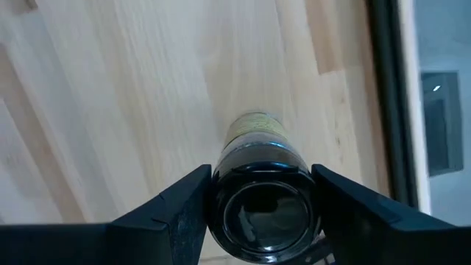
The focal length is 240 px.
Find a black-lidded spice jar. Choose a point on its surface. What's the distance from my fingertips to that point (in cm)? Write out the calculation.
Where the fingertips would meet: pixel (263, 174), depth ≈ 10.9 cm
Black-lidded spice jar: pixel (262, 193), depth ≈ 8.3 cm
Forward = object depth - fingertip depth = 8.3 - 10.9 = -2.6 cm
Right of the fingertips ≈ -0.3 cm
Down from the fingertips ≈ 0.2 cm
Straight-line distance = √(forward² + right² + down²) = √((-2.6)² + (-0.3)² + 0.2²) = 2.6 cm
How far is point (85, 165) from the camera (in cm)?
28.7
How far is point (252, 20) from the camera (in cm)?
19.4
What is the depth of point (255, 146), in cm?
10.1
